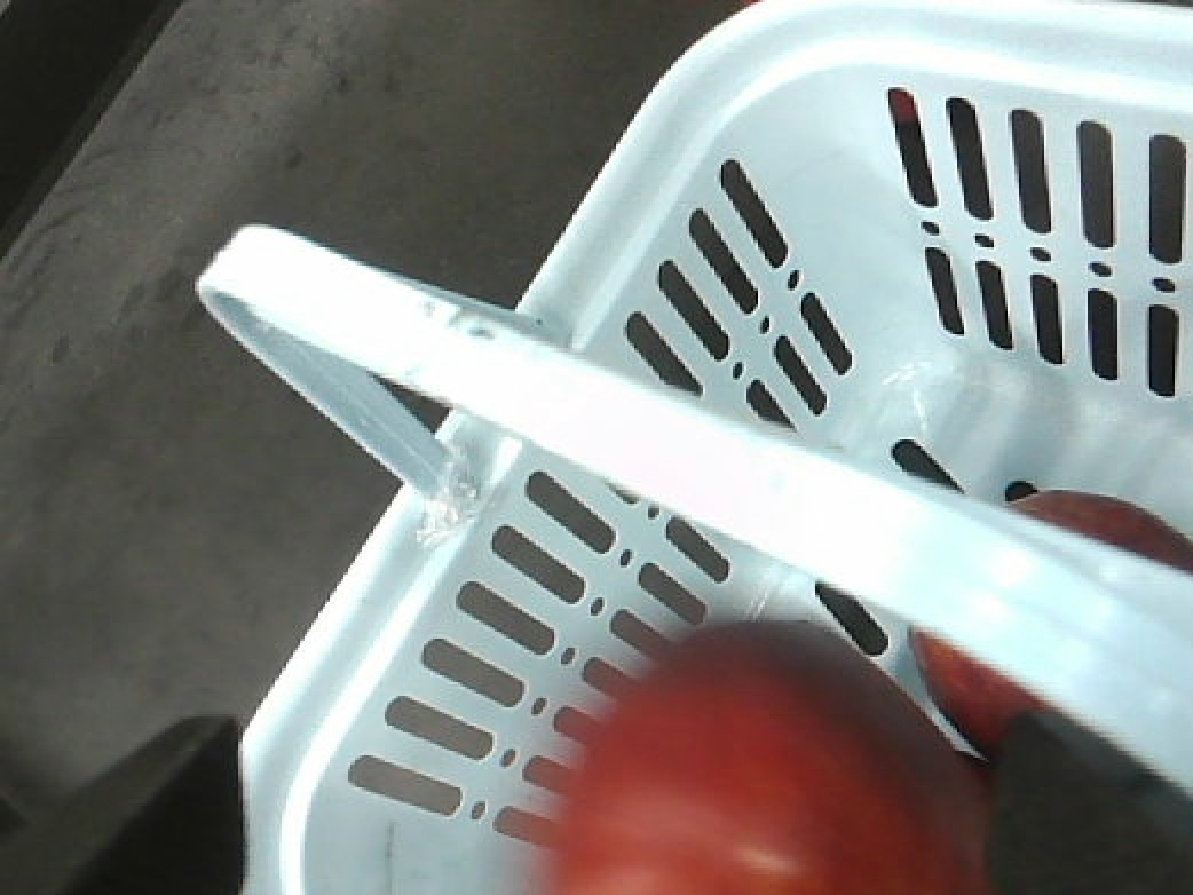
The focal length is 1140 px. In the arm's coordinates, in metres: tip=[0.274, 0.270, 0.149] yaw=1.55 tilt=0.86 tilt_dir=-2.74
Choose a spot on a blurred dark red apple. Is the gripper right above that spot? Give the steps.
Blurred dark red apple: at (772, 882)
Going straight down, the gripper lands at: (798, 870)
Gap right in the picture ≈ -0.004 m
Gap up in the picture ≈ -0.002 m
Picture right, in the arm's axes = (cos(yaw), sin(yaw)) = (cos(1.55), sin(1.55)) = (0.021, 1.000)
Picture up, in the arm's axes = (-sin(yaw), cos(yaw)) = (-1.000, 0.021)
Move = gap right · picture right + gap up · picture up = -0.004 · (0.021, 1.000) + (-0.002) · (-1.000, 0.021) = (0.002, -0.004) m
Goal = tip + move = (0.274, 0.270) + (0.002, -0.004) = (0.276, 0.266) m
Length of the move = √(0.002² + (-0.004)²) = 0.004 m
Lined up (within 0.02 m)? 0.004 < 0.02, so yes
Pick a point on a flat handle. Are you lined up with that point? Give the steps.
Flat handle: at (807, 529)
Going straight down, the gripper lands at: (798, 870)
Gap right in the picture ≈ 0.020 m
Gap up in the picture ≈ 0.028 m
Picture right, in the arm's axes = (cos(yaw), sin(yaw)) = (cos(1.55), sin(1.55)) = (0.021, 1.000)
Picture up, in the arm's axes = (-sin(yaw), cos(yaw)) = (-1.000, 0.021)
Move = gap right · picture right + gap up · picture up = 0.020 · (0.021, 1.000) + 0.028 · (-1.000, 0.021) = (-0.028, 0.021) m
Goal = tip + move = (0.274, 0.270) + (-0.028, 0.021) = (0.246, 0.291) m
Length of the move = √((-0.028)² + 0.021²) = 0.035 m
Lined up (within 0.02 m)? 0.035 ≥ 0.02, so no
